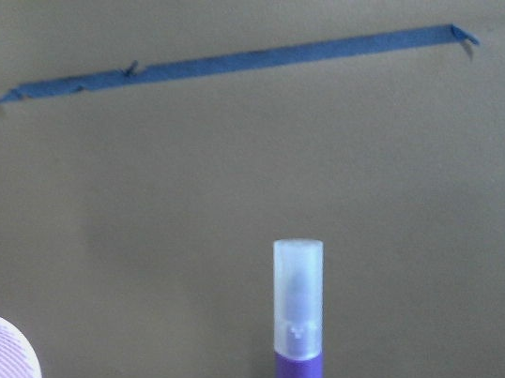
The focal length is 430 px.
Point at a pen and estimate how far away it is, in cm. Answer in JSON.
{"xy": [297, 257], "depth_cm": 12.5}
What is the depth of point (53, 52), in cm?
25.8
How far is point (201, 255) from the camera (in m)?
0.245
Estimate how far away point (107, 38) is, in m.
0.253
